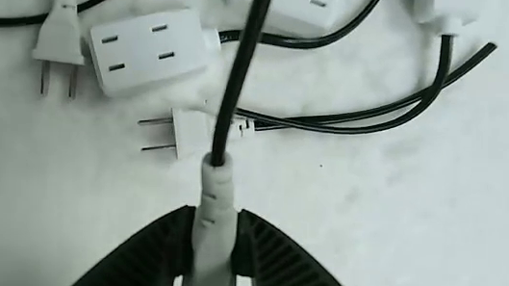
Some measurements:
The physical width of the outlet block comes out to 1.2 inches.
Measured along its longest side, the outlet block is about 2.2 inches.
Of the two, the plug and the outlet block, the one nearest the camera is the plug.
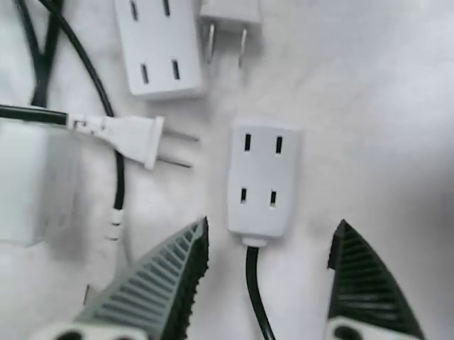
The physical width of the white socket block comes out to 1.1 inches.
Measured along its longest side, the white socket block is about 1.9 inches.
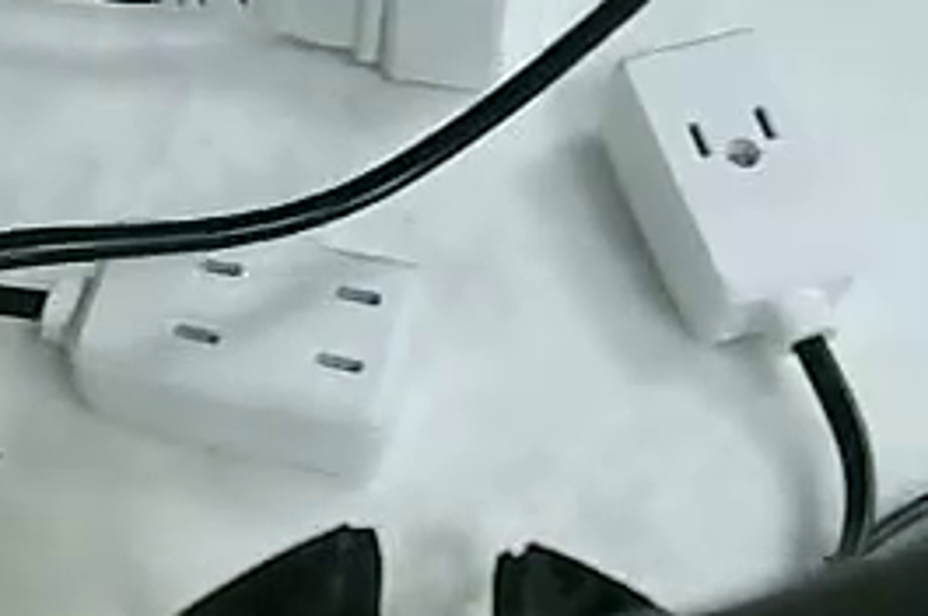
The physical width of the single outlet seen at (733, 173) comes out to 1.3 inches.
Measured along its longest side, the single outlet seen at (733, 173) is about 2.2 inches.
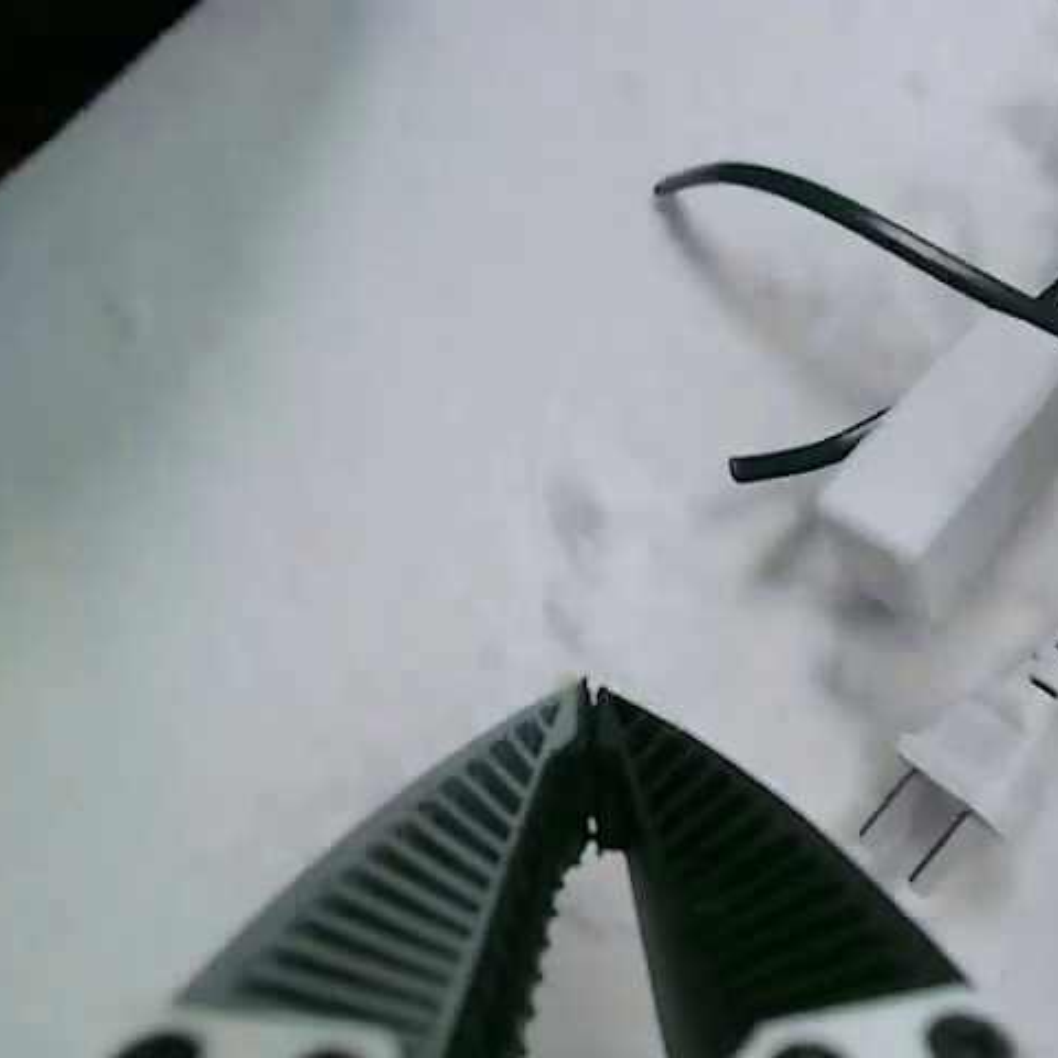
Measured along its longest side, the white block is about 1.8 inches.
